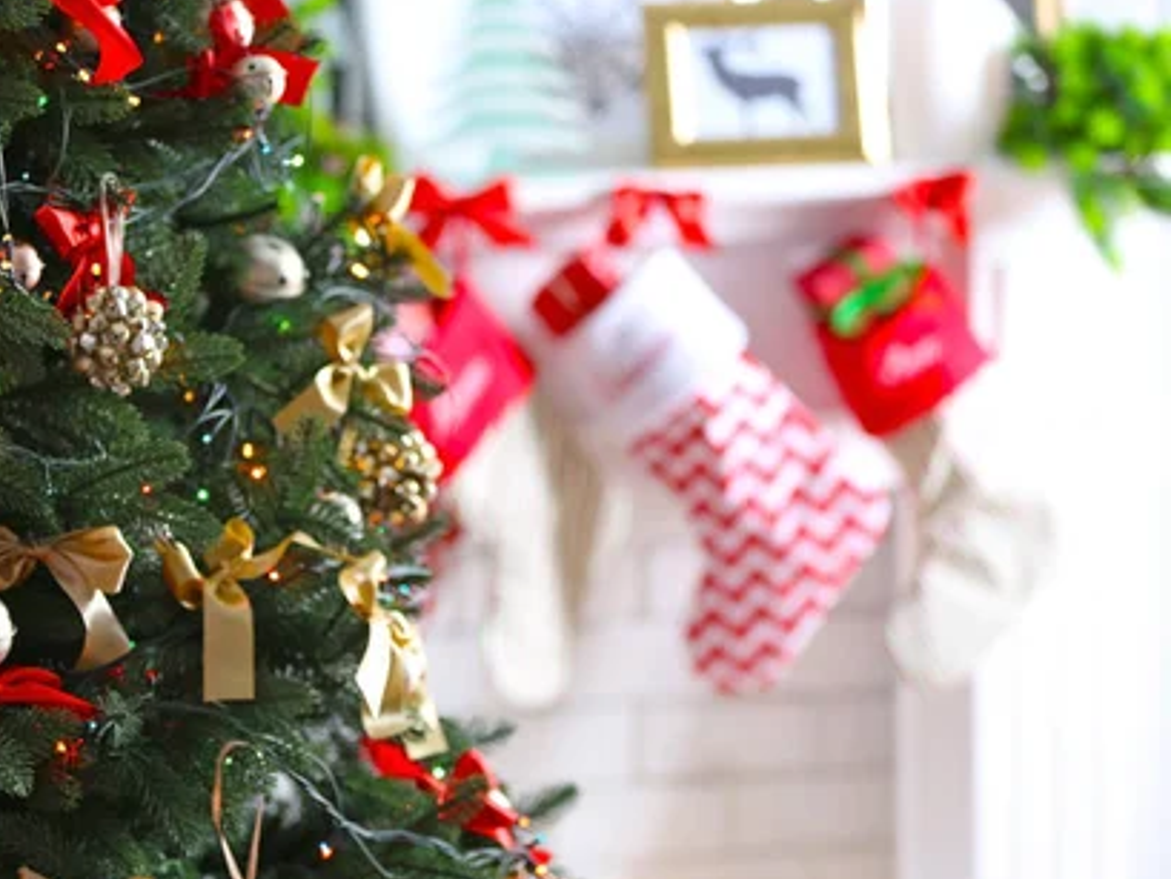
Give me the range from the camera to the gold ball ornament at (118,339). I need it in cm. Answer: It's roughly 170.8 centimeters from the lens.
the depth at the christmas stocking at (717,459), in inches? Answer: 110.5 inches or so.
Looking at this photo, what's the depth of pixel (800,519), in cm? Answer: Approximately 286.4 centimeters.
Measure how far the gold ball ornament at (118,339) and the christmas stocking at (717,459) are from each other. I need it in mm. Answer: I get 1186 millimeters.
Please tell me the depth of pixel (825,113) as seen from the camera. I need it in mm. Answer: Looks like 3001 millimeters.
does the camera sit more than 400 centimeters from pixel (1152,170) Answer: no
